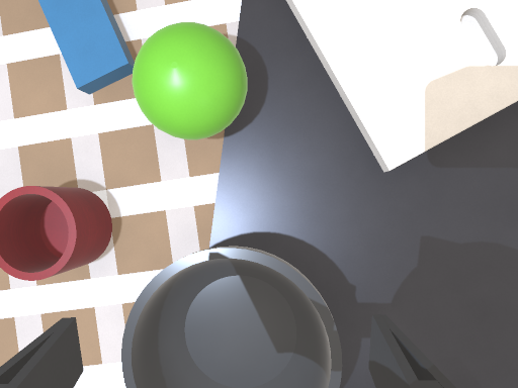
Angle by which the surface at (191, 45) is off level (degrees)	24
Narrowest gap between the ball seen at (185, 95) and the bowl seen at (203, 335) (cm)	5
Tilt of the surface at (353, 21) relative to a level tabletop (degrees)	0
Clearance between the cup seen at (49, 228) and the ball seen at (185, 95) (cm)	6
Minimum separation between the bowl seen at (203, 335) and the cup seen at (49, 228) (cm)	4
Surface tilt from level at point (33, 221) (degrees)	90
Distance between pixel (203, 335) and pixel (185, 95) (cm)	13
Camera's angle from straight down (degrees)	5
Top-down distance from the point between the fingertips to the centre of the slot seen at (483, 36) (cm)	17
